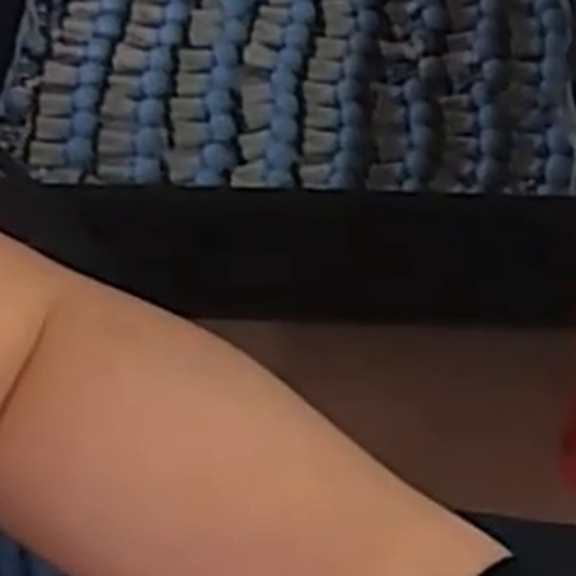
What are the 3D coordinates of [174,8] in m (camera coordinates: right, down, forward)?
(-0.114, -0.280, 1.153)

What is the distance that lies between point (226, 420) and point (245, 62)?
0.847m

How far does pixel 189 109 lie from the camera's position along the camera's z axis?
1.096 metres

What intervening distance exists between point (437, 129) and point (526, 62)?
0.118 metres

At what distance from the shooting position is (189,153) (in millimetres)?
1077

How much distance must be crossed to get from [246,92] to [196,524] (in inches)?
32.63

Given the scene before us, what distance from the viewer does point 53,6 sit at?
116.0 cm

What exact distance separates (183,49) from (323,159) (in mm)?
186

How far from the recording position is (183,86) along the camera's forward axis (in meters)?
1.106

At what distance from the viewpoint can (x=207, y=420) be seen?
0.311 meters

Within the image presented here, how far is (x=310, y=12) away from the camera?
1.139 m

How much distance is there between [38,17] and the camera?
3.778 feet

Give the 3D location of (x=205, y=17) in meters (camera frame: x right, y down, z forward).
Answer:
(-0.081, -0.267, 1.134)

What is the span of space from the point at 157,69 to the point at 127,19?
2.81 inches

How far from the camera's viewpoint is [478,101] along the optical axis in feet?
3.510

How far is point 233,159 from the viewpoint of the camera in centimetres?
107.0

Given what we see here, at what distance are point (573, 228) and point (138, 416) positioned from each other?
717mm

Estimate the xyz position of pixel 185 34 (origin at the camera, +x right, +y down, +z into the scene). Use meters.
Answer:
(-0.101, -0.249, 1.131)
